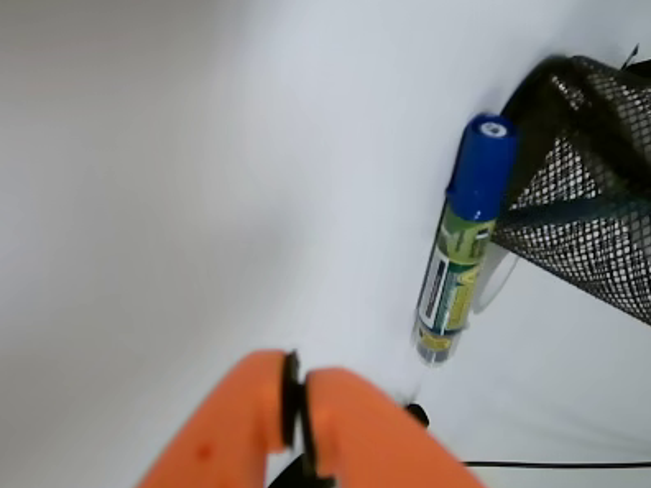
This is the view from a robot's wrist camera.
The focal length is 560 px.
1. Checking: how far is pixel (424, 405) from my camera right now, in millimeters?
382 millimeters.
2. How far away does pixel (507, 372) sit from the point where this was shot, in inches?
25.7 inches.
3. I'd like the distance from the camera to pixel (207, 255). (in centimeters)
12.0 centimeters.
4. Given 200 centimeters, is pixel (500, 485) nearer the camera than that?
Yes.
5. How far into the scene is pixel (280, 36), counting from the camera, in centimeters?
10.3 centimeters.
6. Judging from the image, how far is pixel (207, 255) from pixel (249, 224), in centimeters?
1.2 centimeters.
